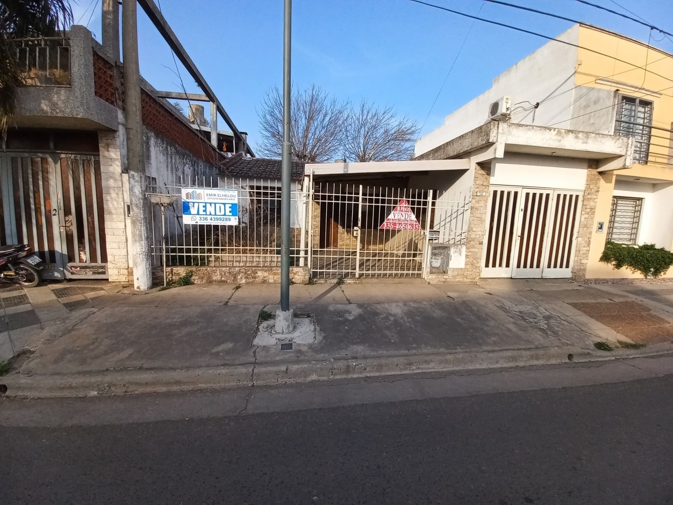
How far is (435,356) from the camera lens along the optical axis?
3.94 metres

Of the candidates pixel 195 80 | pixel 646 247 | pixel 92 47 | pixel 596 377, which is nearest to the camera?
pixel 596 377

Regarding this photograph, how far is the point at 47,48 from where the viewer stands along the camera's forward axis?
5.05 meters

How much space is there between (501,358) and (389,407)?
6.49 feet

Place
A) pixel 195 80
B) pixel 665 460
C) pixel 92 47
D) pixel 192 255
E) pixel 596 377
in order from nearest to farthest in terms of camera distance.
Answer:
pixel 665 460 → pixel 596 377 → pixel 92 47 → pixel 192 255 → pixel 195 80

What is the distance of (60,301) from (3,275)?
64.3 inches

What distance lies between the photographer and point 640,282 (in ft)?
28.0

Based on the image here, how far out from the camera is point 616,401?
3203 millimetres

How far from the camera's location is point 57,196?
6.13m

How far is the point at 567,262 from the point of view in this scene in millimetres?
7980

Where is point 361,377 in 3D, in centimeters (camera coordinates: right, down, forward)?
(30, 147, 359)

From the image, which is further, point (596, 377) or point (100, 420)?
point (596, 377)

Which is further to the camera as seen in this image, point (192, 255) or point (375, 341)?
point (192, 255)

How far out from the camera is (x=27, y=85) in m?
4.84

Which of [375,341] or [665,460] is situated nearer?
[665,460]

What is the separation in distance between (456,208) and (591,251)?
3911mm

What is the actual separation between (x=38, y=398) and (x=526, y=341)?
5919 mm

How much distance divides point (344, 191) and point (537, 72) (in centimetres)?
737

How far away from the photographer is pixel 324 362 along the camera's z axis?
3688 millimetres

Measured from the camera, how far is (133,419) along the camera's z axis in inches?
108

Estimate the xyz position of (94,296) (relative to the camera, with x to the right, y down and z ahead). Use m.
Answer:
(-4.35, 0.80, 5.50)

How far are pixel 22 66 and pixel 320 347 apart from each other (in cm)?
638

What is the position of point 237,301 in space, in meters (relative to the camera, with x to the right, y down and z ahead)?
(-1.79, 0.87, 5.51)
